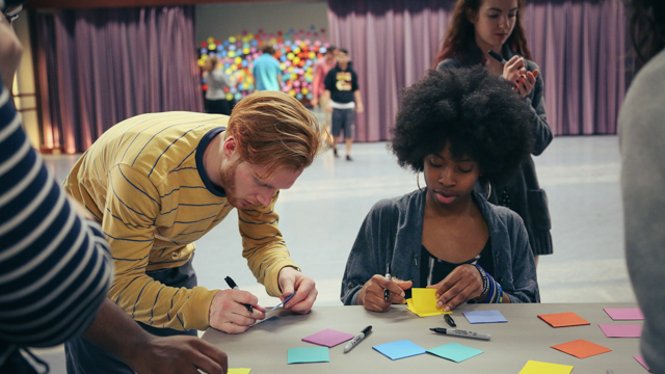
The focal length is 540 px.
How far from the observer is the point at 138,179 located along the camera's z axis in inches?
50.7

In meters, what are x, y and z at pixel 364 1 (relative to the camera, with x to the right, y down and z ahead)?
(0.60, -3.50, 10.28)

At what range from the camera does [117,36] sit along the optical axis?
10.4 m

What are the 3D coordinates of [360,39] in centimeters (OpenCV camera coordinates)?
(52, -279, 1033)

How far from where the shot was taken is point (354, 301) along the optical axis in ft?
4.99

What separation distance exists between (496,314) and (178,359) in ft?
2.49

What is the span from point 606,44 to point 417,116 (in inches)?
392

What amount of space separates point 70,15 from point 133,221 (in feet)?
35.0

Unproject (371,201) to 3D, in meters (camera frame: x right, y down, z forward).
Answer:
(0.38, 0.14, 5.25)

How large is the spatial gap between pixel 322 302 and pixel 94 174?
5.78ft

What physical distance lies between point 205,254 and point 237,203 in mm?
2654

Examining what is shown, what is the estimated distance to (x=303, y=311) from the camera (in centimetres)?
134

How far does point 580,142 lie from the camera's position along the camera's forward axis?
9289mm

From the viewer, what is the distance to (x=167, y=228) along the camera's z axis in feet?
4.74

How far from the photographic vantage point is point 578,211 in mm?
4734

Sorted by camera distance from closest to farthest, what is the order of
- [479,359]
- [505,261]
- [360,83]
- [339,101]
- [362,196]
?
1. [479,359]
2. [505,261]
3. [362,196]
4. [339,101]
5. [360,83]

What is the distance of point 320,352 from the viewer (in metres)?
1.12

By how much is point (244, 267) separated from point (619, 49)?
9.19m

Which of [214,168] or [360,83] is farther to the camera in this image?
[360,83]

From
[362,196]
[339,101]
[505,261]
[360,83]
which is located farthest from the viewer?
[360,83]

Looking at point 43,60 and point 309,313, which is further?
point 43,60

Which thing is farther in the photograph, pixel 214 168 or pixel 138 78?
pixel 138 78

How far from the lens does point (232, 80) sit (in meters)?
11.1
